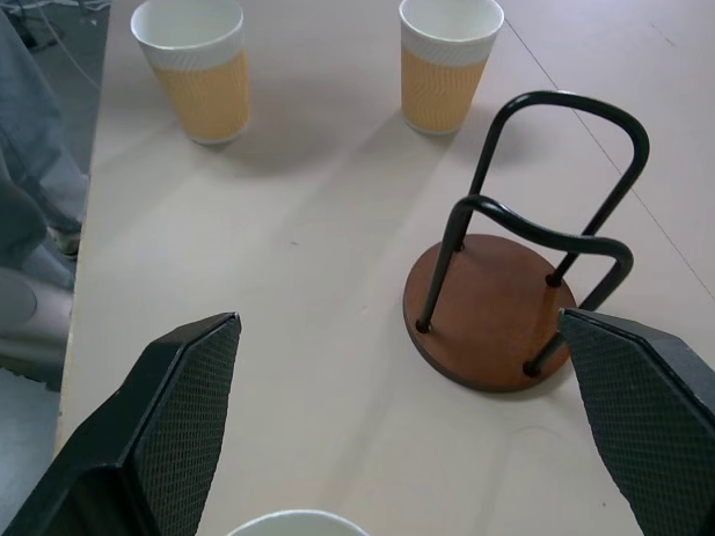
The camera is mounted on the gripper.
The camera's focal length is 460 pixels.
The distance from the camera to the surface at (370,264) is 29.5 centimeters.
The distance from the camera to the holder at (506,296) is 28.2 centimeters.
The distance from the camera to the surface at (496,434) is 24.2 centimeters.
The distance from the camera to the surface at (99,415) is 6.4 centimeters.
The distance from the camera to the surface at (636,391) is 7.7 centimeters.
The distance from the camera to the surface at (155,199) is 31.7 centimeters.
